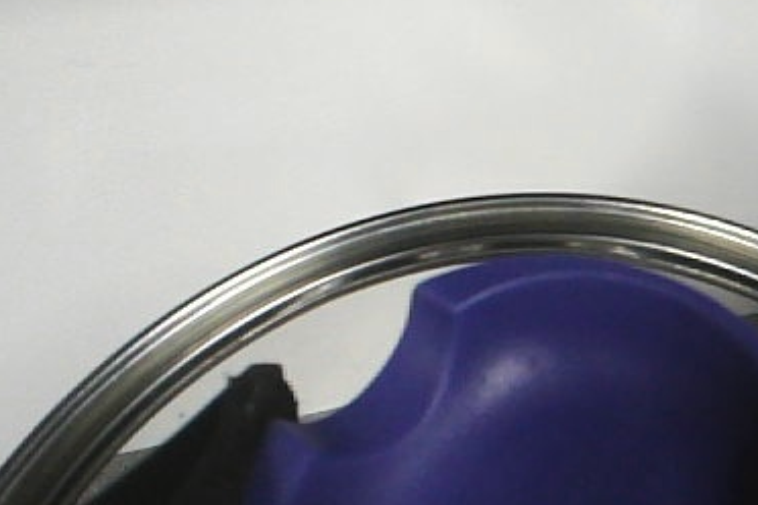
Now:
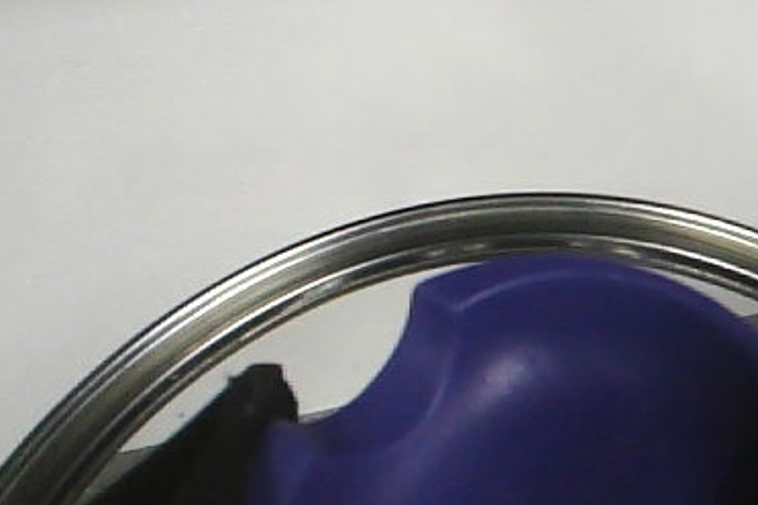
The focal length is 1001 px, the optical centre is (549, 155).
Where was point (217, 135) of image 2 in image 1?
[217, 136]
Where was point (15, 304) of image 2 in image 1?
[18, 305]
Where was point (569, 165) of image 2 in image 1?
[570, 165]
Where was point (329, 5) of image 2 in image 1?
[328, 5]
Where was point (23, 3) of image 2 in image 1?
[23, 5]
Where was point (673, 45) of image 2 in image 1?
[674, 44]
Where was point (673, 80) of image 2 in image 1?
[674, 79]
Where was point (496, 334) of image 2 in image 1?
moved
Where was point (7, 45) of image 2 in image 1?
[7, 47]
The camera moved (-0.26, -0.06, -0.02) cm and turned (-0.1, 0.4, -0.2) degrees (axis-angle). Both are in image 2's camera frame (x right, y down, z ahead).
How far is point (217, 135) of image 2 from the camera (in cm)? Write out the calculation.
In image 1: (217, 136)
Lens distortion: small
With the camera's turn undone = (217, 136) rotated by (0.1, -0.4, 0.2) degrees = (209, 133)
Parallax in x = 209 - 217 = -8 px, too small to triangulate
Depth ~ 39.9 cm
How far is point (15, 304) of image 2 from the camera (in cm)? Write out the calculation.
In image 1: (18, 305)
Lens distortion: small
With the camera's turn undone = (18, 305) rotated by (0.1, -0.4, 0.2) degrees = (9, 302)
Parallax in x = 9 - 15 = -6 px, too small to triangulate
Depth ~ 41.7 cm
